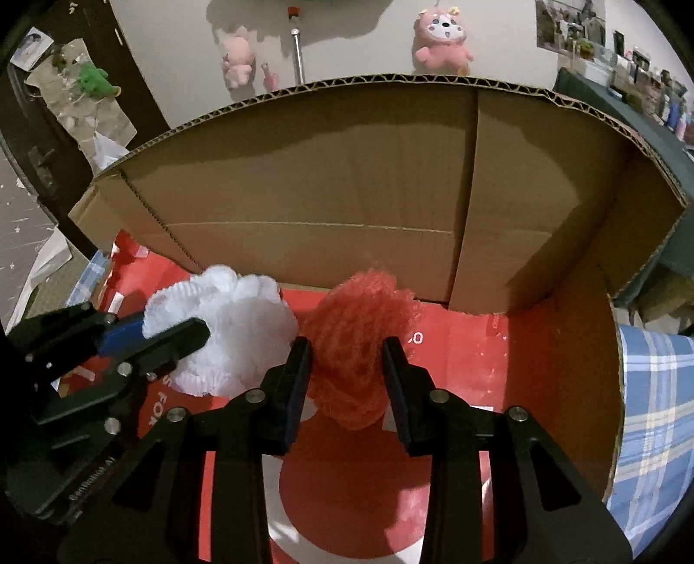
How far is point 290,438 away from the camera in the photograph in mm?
68

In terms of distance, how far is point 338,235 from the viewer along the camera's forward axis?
0.130 m

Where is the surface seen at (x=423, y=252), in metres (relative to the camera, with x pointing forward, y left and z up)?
(0.124, -0.037, 0.012)

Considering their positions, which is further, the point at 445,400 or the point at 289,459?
the point at 289,459

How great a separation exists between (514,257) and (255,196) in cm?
12.6

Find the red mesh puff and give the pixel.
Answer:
(360, 343)

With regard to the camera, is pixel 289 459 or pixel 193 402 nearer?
pixel 289 459

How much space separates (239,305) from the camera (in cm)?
13.2

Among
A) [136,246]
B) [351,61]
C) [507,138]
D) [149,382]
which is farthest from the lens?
[351,61]

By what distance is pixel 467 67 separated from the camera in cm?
58.6

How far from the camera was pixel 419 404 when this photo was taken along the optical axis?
0.074 metres

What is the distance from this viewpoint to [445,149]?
77 mm

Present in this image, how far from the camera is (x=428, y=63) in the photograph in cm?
59.5

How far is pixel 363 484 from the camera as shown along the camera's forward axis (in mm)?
115

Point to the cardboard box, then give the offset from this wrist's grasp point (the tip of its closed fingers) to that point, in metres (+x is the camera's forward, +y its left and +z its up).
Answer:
(330, 204), offset (-0.016, 0.007, 0.068)

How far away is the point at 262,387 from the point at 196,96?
1.427 meters

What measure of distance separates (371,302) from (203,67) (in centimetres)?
132.3

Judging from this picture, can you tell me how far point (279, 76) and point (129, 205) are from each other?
3.245 feet

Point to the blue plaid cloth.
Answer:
[651, 412]

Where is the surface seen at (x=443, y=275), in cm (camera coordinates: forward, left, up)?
(13.4, -5.1, 0.1)
